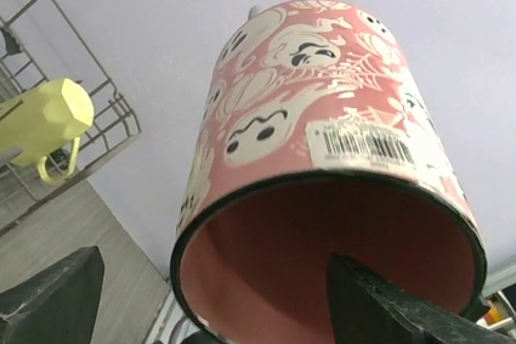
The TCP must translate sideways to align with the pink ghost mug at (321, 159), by 2.5 cm right.
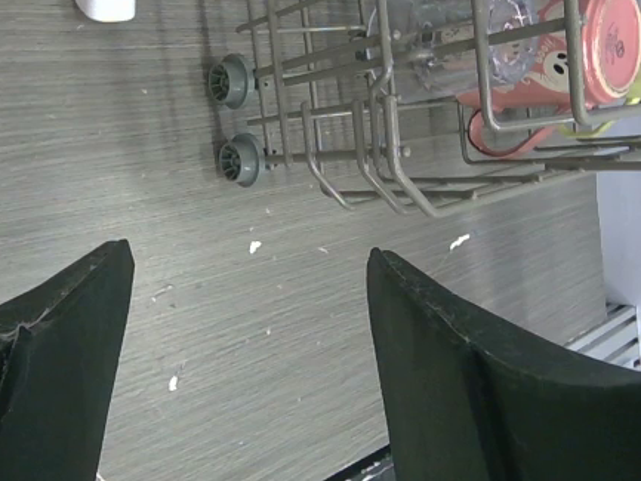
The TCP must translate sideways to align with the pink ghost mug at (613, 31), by 25.2 cm right.
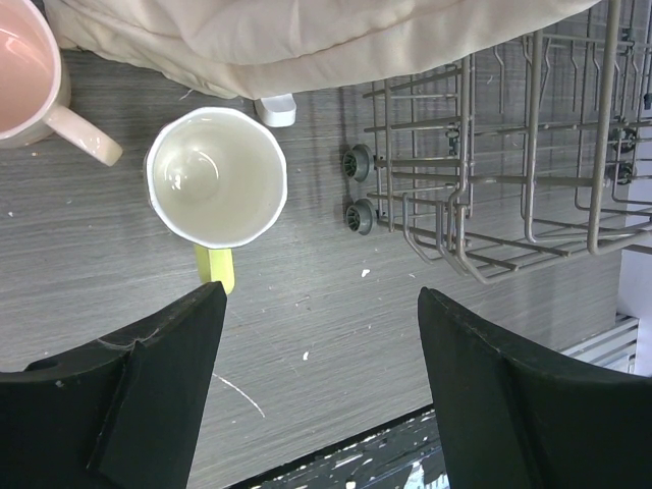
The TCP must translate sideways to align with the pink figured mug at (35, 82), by 19.9 cm left.
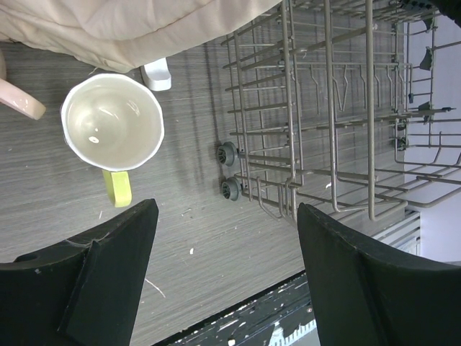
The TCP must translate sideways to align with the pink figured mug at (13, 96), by 17.5 cm left.
